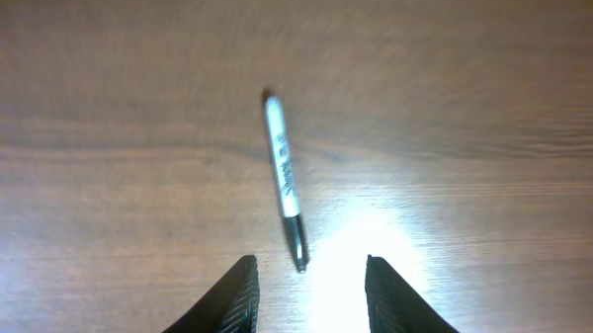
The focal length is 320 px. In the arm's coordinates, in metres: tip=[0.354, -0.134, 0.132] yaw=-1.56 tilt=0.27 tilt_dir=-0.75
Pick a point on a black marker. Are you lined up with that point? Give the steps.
Black marker: pixel (280, 145)
Where the gripper would land: (277, 157)
Error right in the picture: about 0.001 m
Error up in the picture: about 0.009 m
Picture right, in the arm's axes = (cos(yaw), sin(yaw)) = (cos(-1.56), sin(-1.56)) = (0.011, -1.000)
Picture up, in the arm's axes = (-sin(yaw), cos(yaw)) = (1.000, 0.011)
Move = error right * picture right + error up * picture up = 0.001 * (0.011, -1.000) + 0.009 * (1.000, 0.011) = (0.009, -0.001) m
New position = tip + move = (0.354, -0.134) + (0.009, -0.001) = (0.363, -0.135) m
Distance to move = sqrt(0.009^2 + (-0.001)^2) = 0.009 m
Lined up (within 0.02 m)? 0.009 < 0.02, so yes
